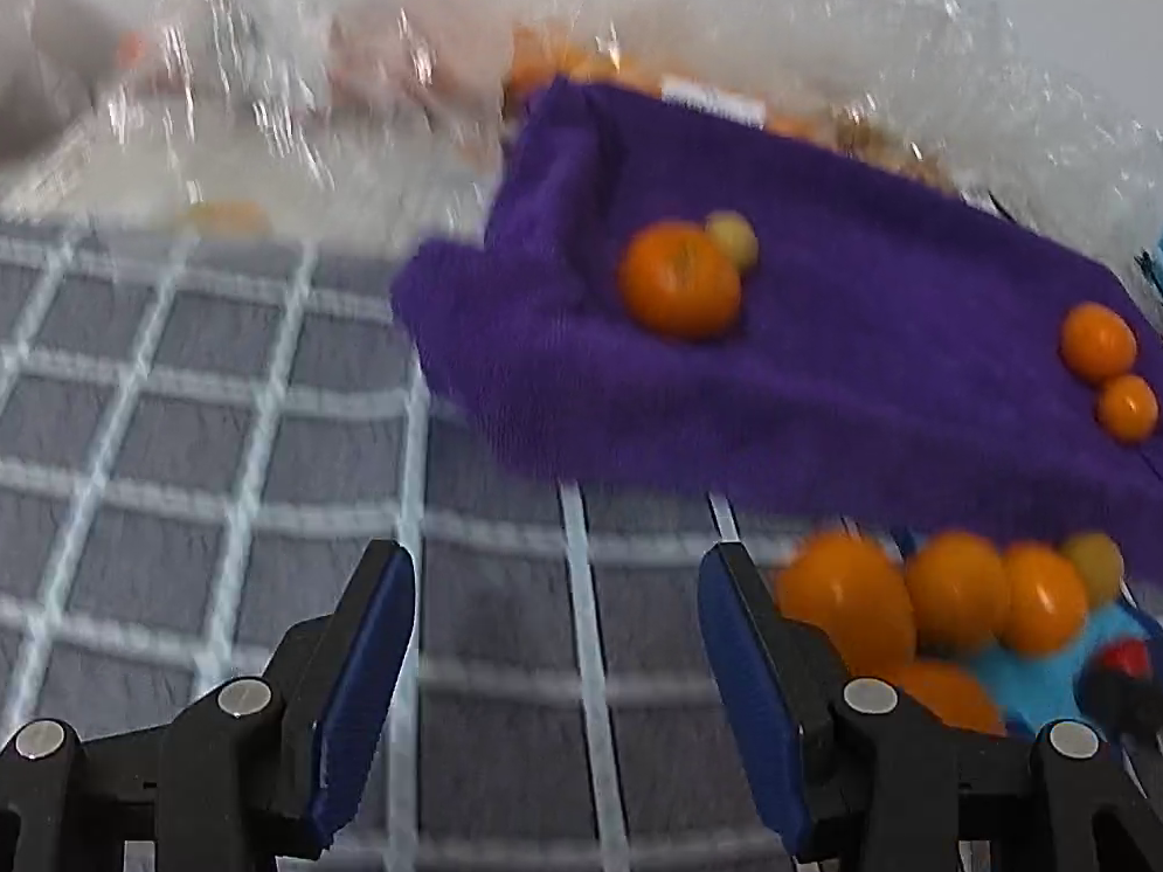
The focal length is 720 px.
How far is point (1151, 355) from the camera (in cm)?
28.4
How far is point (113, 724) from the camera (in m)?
0.114
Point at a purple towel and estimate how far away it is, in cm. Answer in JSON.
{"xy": [890, 379], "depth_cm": 25.0}
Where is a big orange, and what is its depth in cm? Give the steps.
Location: (682, 289)
Opposite edges: (617, 281), (740, 281)
Apparent size = 740 - 617 = 123 px
True size ≈ 4.0 cm
Depth = focal length · true size / apparent size = 720 · 4.0 / 123 = 23.4 cm
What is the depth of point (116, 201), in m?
0.216
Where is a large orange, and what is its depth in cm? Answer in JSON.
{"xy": [954, 574], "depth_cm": 16.0}
